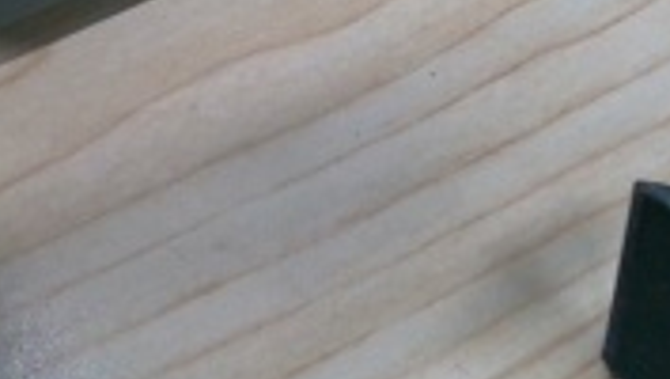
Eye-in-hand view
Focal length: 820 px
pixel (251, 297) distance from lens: 10.7 cm.
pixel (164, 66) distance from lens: 12.2 cm.
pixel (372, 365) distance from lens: 10.6 cm.
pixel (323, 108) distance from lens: 12.3 cm.
